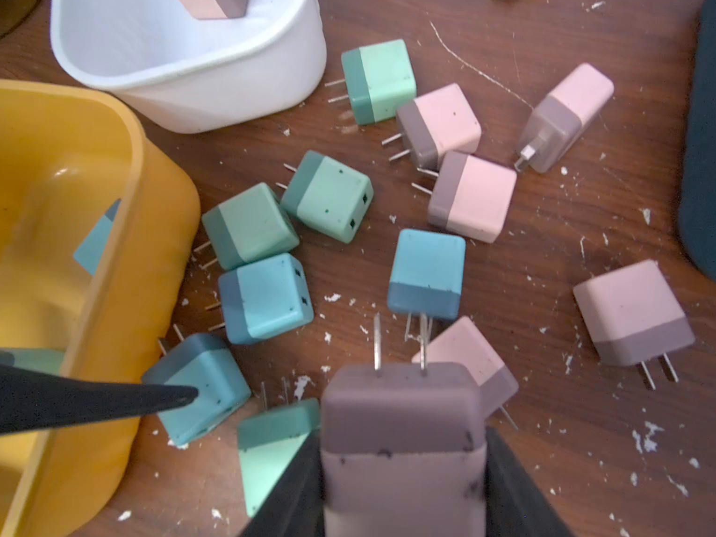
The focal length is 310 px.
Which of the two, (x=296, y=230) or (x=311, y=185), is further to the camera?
(x=296, y=230)

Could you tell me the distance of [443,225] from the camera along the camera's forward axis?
0.206 meters

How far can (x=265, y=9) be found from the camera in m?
0.289

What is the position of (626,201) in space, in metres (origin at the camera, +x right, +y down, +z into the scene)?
(0.189, -0.044, 0.201)

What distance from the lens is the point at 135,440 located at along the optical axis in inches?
8.73

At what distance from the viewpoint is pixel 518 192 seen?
21.7 centimetres

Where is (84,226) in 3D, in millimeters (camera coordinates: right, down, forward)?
(-210, -30, 268)

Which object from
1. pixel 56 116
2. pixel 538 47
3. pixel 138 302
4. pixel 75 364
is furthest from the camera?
pixel 538 47

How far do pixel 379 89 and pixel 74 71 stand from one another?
0.607 feet

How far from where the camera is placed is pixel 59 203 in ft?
0.907

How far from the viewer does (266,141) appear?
262mm

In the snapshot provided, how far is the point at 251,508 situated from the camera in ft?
0.573

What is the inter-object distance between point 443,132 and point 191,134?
0.685 ft

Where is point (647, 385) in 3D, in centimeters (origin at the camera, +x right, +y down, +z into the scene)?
(17.5, 6.6, 17.1)

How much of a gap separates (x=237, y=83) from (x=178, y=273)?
12.2 cm

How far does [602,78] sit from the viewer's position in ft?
0.584

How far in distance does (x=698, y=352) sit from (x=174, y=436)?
315 millimetres

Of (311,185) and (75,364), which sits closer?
(75,364)

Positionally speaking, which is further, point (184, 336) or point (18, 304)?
point (18, 304)

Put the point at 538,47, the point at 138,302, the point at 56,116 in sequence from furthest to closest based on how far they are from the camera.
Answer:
the point at 538,47 > the point at 56,116 > the point at 138,302

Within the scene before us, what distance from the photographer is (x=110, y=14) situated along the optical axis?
0.821 ft

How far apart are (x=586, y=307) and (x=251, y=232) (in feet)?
0.705

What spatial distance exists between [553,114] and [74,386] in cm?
25.1
